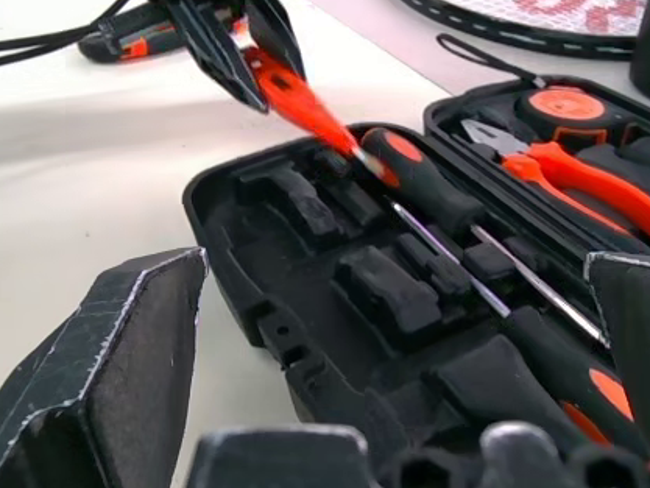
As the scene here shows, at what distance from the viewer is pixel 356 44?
54.5 centimetres

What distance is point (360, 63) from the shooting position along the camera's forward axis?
51.0 cm

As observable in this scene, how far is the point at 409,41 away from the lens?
0.550m

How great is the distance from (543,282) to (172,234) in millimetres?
187

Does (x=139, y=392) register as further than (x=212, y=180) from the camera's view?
No

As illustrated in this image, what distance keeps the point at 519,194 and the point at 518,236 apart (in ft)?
0.085

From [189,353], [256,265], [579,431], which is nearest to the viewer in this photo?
[189,353]

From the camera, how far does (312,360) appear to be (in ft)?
0.725

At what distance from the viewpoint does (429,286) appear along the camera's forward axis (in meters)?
0.268

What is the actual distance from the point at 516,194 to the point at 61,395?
10.81 inches

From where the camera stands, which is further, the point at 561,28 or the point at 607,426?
the point at 561,28

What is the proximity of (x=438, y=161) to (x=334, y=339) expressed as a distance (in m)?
0.129

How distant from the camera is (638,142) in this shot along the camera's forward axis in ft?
1.132

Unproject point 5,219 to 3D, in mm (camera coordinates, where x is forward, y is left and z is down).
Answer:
(337, 170, -13)

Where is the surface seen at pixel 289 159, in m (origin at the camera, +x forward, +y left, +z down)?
(0.339, 0.019, -0.046)

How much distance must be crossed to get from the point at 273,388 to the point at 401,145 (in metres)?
0.151

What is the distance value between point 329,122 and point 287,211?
0.063 meters

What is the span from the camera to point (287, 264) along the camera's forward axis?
0.291 m

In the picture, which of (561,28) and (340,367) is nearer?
(340,367)

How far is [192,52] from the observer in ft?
0.929

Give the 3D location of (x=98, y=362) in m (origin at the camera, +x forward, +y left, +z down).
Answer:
(0.064, 0.023, 0.012)

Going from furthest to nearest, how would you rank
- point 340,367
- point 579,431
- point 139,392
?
point 340,367, point 579,431, point 139,392

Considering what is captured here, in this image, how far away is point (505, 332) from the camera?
24.5 cm
